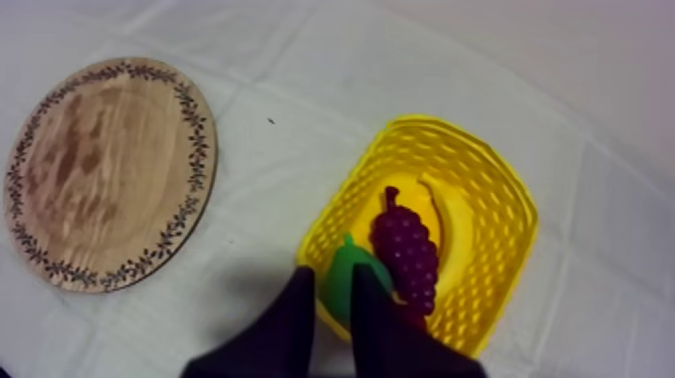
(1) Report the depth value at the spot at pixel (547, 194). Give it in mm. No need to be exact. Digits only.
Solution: 456
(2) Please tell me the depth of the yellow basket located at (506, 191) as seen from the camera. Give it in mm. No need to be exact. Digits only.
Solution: 360
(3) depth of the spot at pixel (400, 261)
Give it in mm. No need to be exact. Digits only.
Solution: 347
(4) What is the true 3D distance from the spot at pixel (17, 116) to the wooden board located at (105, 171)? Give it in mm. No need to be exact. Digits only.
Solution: 197
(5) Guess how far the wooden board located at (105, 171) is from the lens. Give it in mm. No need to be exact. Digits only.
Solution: 391
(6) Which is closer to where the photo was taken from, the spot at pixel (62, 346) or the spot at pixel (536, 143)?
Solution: spot at pixel (62, 346)
